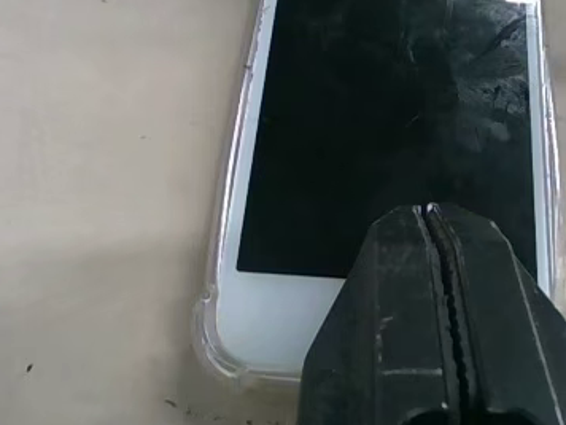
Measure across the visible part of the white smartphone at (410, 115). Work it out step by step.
True size ≈ 5.8 cm
Edges: (241, 106), (552, 124)
Apparent size = √((552 - 241)² + (124 - 106)²) = 312 px
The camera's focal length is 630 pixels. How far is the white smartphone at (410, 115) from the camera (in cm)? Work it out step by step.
Distance from the camera = focal length × true size / apparent size = 630 × 5.8 / 312 = 11.7 cm
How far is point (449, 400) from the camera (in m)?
0.06
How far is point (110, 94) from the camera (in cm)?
12.5
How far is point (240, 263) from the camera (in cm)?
10.5
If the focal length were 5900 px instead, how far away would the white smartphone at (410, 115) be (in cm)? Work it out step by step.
Distance from the camera = focal length × true size / apparent size = 5900 × 5.8 / 312 = 109.7 cm
